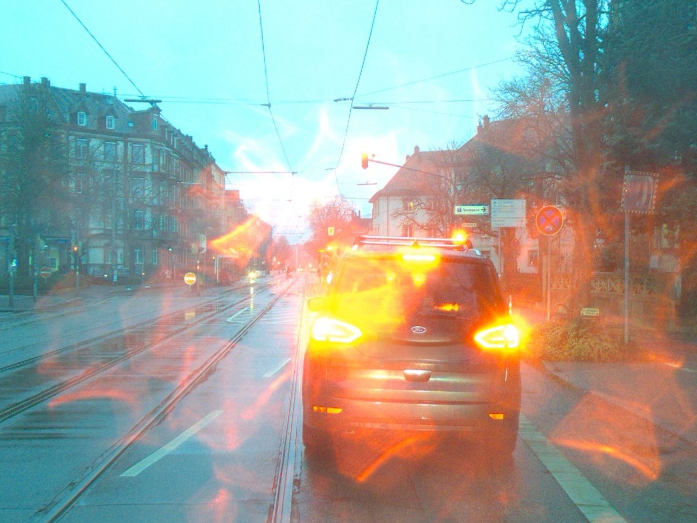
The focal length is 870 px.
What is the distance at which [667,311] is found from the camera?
69.5ft

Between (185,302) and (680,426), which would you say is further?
(185,302)

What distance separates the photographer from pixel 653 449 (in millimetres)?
8043

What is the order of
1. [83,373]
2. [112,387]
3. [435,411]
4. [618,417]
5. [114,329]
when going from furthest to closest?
[114,329] > [83,373] > [112,387] > [618,417] > [435,411]

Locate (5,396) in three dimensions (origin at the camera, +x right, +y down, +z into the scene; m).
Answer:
(-4.15, 1.56, 10.66)

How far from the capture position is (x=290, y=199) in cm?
4914

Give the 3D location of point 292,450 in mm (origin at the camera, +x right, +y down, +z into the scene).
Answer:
(-433, 1380, 6664)

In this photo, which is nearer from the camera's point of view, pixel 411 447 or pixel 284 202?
pixel 411 447

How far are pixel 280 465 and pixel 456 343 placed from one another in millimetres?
1591

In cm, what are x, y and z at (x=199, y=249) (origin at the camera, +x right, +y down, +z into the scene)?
(-829, -62, 4868)

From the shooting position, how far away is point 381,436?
21.4 feet

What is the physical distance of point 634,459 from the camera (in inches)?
293

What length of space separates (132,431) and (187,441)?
0.88 metres

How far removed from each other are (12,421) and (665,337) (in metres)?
14.9

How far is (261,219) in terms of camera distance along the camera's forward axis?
4895 centimetres

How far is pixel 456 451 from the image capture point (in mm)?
6694

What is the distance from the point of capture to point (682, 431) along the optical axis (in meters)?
8.82

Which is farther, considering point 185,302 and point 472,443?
point 185,302

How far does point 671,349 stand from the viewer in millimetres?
16785

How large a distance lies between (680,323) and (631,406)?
11487mm

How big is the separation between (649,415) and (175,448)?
545 centimetres

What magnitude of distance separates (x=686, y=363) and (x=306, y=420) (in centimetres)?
979

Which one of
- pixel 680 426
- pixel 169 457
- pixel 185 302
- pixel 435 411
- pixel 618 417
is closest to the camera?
pixel 435 411
